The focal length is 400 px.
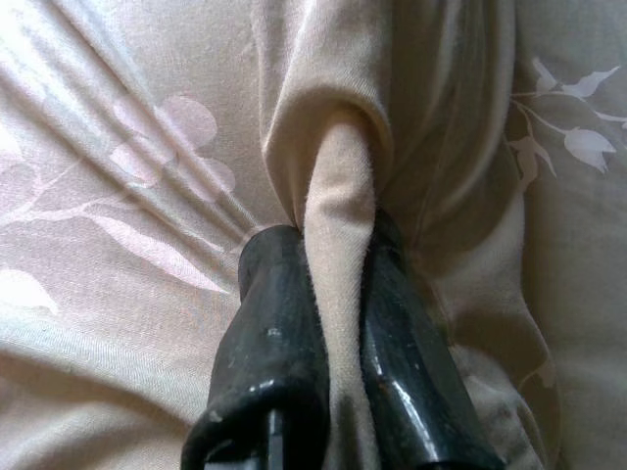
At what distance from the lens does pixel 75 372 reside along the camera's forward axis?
8.5 centimetres

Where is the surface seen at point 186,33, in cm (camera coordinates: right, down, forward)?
(-2.8, -4.4, 8.6)

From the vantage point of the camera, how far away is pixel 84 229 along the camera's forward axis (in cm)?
9.5

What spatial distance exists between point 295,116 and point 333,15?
0.017 m

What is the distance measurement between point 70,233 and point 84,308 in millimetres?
19

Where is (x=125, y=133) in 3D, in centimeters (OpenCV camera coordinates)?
(-4.5, -2.4, 9.6)

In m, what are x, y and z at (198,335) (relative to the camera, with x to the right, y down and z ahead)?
(-0.026, 0.024, 0.091)

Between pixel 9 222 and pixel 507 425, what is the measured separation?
0.132 m

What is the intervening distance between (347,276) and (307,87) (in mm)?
32

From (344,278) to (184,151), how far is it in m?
0.053

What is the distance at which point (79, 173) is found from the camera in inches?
3.88

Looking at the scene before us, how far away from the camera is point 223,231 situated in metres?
0.094

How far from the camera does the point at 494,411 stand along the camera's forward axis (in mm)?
91

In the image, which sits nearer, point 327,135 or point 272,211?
point 327,135

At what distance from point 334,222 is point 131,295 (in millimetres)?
58

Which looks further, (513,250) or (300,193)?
(513,250)

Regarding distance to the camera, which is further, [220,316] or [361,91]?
[220,316]

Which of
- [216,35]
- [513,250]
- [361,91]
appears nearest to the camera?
[361,91]

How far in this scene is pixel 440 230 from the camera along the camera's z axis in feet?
0.342

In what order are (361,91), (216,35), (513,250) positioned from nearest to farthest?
1. (361,91)
2. (216,35)
3. (513,250)

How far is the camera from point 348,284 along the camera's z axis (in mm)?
61

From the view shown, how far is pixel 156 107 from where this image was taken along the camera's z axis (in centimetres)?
9.0

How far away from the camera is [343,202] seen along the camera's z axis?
64 mm
